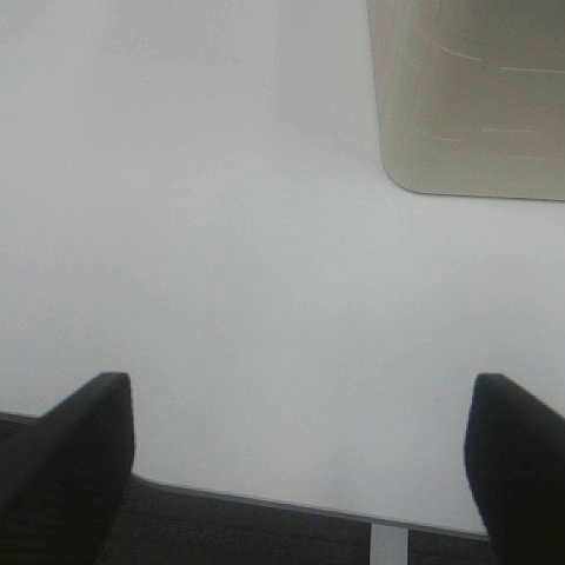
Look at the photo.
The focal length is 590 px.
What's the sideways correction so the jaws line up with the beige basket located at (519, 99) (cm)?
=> 14.2 cm right
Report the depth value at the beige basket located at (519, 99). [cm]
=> roughly 36.9 cm
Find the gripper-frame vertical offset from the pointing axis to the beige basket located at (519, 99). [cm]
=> 3.5 cm up
